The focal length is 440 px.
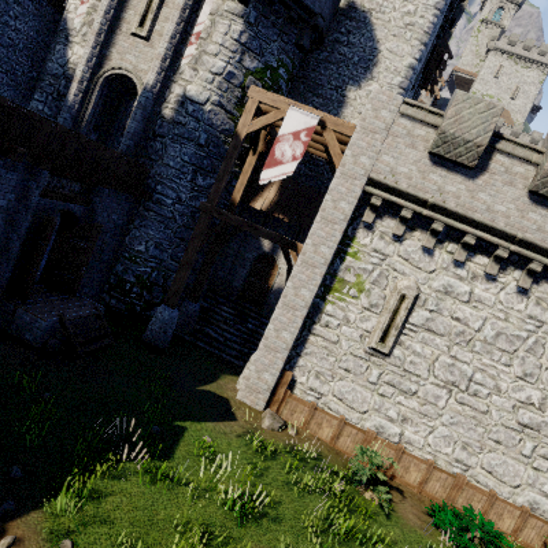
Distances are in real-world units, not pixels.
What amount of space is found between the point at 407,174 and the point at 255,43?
867 cm

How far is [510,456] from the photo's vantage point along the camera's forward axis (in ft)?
45.1

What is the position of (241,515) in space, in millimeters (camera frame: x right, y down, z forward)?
(-671, 4931, 8936)

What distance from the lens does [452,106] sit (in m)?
12.7

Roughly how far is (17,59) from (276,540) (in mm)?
19702

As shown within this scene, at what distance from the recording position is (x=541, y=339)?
13.5 m

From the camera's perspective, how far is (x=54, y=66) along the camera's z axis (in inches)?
702

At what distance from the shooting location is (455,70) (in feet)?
255

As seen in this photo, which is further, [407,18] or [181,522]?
[407,18]

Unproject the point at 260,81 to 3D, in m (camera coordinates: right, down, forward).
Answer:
(-0.56, -7.88, 17.92)

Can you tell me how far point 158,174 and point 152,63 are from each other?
417cm

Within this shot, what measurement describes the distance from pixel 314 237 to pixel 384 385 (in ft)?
17.3

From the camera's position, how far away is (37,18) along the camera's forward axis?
58.1ft

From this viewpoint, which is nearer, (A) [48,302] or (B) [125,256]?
(A) [48,302]

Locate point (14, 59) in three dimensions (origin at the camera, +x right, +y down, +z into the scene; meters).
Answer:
(-10.57, -8.71, 17.48)

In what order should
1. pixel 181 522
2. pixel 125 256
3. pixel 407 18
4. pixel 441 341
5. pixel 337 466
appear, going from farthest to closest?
pixel 407 18
pixel 125 256
pixel 441 341
pixel 337 466
pixel 181 522

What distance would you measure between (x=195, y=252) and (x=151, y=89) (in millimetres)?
6653

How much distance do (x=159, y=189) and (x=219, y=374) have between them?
7.60 m

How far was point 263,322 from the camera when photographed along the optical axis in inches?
795

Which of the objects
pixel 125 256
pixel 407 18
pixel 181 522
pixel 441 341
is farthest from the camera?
pixel 407 18

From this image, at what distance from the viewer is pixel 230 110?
17608mm

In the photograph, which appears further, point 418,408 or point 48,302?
point 418,408

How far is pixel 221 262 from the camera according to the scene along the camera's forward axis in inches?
822
